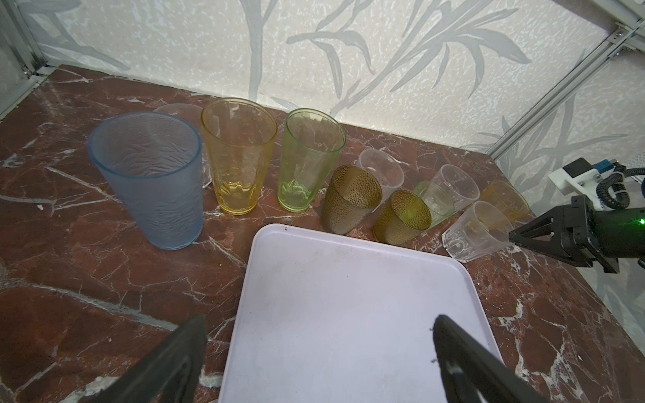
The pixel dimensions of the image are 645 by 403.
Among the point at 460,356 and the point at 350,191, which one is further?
the point at 350,191

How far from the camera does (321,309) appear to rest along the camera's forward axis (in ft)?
0.992

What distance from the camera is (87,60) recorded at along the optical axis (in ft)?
1.448

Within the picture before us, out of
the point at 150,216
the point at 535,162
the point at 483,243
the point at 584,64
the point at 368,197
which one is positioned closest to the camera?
the point at 150,216

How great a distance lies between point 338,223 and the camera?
1.112 feet

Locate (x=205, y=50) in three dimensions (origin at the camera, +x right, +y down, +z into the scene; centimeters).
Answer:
(-23.5, -28.6, 46.0)

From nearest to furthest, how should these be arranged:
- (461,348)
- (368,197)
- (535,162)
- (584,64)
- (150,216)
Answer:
(461,348) → (150,216) → (368,197) → (584,64) → (535,162)

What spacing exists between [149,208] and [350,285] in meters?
0.264

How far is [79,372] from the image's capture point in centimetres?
20.6

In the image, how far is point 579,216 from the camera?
0.293 meters

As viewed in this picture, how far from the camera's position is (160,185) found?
0.634 feet

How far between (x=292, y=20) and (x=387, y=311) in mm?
521

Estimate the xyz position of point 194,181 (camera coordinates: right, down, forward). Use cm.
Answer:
(-12.6, -1.7, 22.4)

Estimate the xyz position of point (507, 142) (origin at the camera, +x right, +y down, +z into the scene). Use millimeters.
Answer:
(621, -178, 751)

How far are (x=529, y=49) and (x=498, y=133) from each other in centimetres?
25.2

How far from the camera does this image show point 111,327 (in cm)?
23.0

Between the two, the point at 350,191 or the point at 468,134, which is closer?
the point at 350,191

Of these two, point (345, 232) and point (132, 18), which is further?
point (132, 18)

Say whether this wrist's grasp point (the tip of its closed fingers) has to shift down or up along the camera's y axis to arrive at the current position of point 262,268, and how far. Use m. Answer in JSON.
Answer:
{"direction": "down", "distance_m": 0.037}

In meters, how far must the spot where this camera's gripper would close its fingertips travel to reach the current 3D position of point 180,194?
0.189

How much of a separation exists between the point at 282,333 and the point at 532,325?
452 mm

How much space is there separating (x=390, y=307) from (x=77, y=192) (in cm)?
44.9

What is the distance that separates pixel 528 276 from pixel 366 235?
1.247ft

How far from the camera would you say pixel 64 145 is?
1.062 feet

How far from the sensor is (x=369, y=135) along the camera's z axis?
0.596 m

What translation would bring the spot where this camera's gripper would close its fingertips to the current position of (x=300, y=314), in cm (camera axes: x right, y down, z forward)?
(-2.6, 8.7, 19.5)

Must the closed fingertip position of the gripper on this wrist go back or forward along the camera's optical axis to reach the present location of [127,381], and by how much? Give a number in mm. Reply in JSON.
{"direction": "back", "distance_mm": 32}
